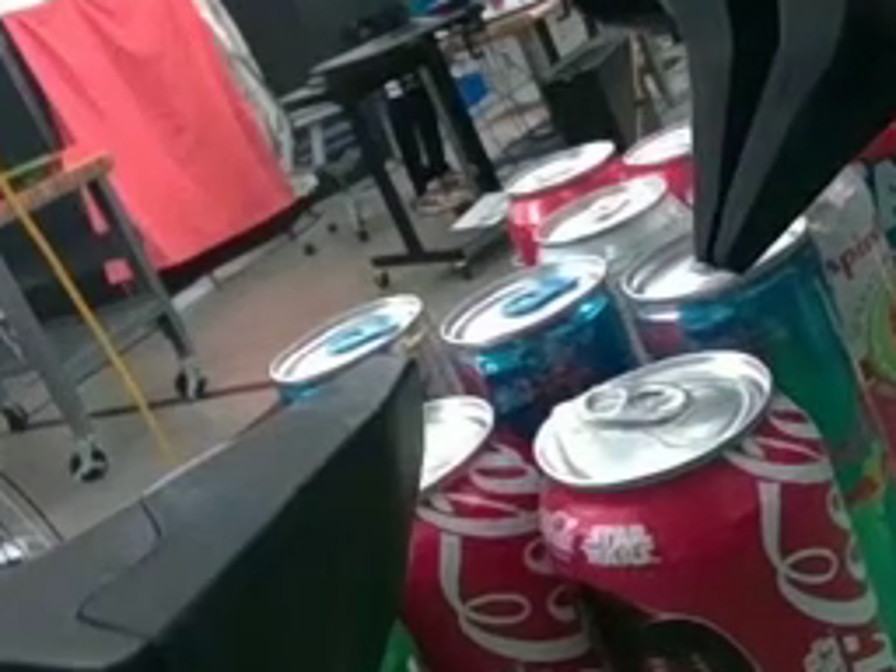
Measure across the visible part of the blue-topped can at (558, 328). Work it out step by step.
True size: about 4.7 cm
Edge pixels: (469, 390), (610, 293)
Size in pixels = sqrt((610 - 469)^2 + (390 - 293)^2) = 171 px
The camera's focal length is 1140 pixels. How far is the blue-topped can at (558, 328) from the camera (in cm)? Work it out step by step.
Depth = focal length * true size / size in pixels = 1140 * 4.7 / 171 = 31.3 cm
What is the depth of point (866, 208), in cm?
38.5
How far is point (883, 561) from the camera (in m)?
0.31
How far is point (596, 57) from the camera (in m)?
4.56
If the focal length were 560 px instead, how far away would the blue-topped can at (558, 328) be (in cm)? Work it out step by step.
Depth = focal length * true size / size in pixels = 560 * 4.7 / 171 = 15.4 cm
